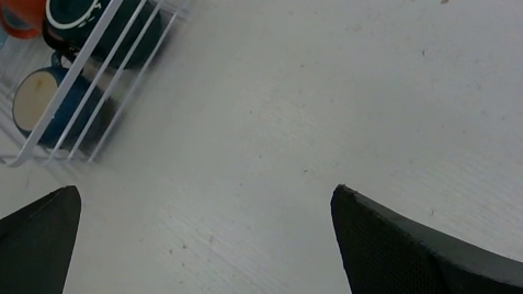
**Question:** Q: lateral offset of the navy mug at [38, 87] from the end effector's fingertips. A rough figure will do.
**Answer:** 0.17 metres left, approximately.

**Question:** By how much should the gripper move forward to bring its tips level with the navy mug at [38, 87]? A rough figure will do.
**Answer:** 0.22 metres from the fingertips.

